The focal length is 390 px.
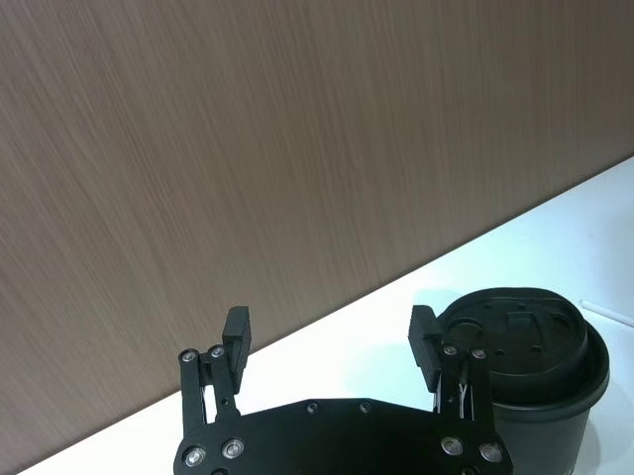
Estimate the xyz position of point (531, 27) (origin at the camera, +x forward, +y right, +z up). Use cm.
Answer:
(45.0, 25.1, 24.8)

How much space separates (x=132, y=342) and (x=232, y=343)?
244 mm

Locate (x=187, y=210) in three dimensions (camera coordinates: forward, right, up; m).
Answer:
(0.345, -0.113, 0.026)

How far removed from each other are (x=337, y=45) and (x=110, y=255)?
0.28 m

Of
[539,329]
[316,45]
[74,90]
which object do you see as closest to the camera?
[539,329]

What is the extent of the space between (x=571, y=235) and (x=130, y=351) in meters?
0.49

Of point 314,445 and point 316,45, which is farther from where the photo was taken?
point 316,45

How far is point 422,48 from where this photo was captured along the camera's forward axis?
1.304 ft

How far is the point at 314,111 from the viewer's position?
368mm

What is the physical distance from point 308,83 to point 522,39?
0.28 metres

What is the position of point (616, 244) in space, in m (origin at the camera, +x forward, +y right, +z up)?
(0.416, 0.324, -0.006)

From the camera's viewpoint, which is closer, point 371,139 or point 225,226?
point 225,226

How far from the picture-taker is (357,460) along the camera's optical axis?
0.11 m

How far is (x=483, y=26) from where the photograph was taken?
0.42m

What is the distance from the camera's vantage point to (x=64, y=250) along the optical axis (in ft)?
1.02

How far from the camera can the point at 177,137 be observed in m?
0.32

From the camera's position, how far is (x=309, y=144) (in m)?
0.38

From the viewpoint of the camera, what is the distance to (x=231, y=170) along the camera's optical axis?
1.152 ft

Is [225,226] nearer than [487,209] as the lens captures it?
Yes

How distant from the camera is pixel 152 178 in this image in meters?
0.33

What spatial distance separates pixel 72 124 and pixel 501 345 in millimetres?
325

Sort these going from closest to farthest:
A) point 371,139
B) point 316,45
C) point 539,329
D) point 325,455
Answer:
point 325,455
point 539,329
point 316,45
point 371,139

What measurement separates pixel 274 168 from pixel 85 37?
0.575ft
